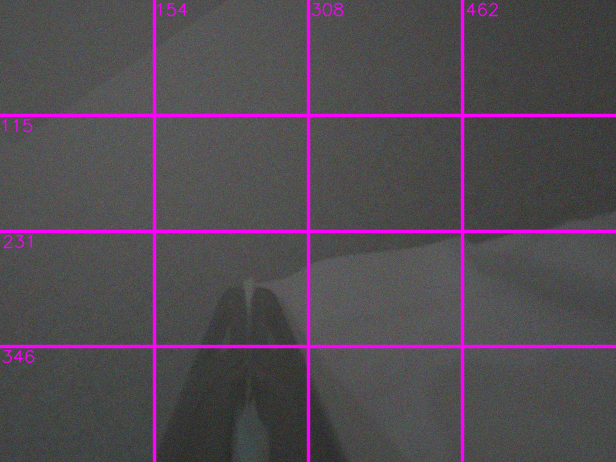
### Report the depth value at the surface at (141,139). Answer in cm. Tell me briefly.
Maybe 11.7 cm.

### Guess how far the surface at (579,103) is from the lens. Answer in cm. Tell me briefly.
13.6 cm or so.

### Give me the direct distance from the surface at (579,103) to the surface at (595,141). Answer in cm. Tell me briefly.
~1.4 cm

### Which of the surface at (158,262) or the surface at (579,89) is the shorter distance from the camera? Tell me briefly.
Closer: the surface at (158,262)

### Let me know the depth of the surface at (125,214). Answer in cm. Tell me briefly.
Close to 10.8 cm.

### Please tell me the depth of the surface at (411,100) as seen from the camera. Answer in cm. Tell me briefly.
13.0 cm.

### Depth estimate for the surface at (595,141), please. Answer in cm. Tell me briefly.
13.2 cm, roughly.

